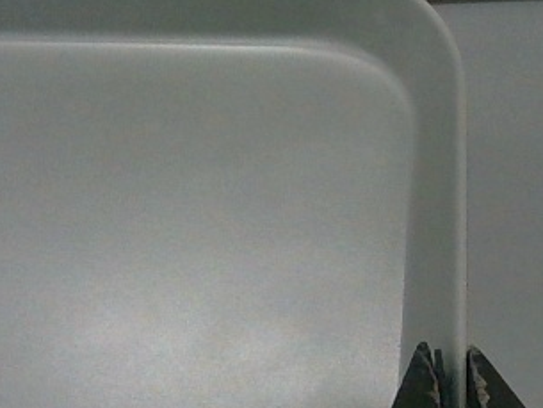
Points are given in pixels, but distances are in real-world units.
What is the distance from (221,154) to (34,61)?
0.05 m

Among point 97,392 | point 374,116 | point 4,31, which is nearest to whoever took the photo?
point 97,392

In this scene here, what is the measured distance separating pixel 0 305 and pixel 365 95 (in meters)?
0.07

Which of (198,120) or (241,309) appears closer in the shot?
(241,309)

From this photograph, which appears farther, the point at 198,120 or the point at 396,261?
the point at 198,120

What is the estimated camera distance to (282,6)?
0.479 ft

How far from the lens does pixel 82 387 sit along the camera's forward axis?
0.12m

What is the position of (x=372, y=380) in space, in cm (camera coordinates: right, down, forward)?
(1.5, 2.6, 10.4)

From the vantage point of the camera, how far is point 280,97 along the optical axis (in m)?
0.14

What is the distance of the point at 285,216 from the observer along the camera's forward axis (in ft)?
0.41

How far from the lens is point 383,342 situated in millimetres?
107

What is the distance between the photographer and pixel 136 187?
0.445 ft

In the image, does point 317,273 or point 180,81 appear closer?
point 317,273

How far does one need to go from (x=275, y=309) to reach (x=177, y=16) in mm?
70

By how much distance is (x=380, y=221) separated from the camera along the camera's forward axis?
0.398 ft

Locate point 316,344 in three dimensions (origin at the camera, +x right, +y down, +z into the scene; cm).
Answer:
(0.7, 2.2, 11.1)

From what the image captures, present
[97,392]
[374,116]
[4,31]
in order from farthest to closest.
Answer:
[4,31] → [374,116] → [97,392]

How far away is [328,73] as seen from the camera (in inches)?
5.63

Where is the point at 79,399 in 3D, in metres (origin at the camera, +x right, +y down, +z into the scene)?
(-0.029, 0.030, 0.114)

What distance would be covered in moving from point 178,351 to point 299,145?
0.142ft

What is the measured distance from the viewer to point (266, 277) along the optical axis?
0.396 feet

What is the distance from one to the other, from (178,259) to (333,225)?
2.7 centimetres
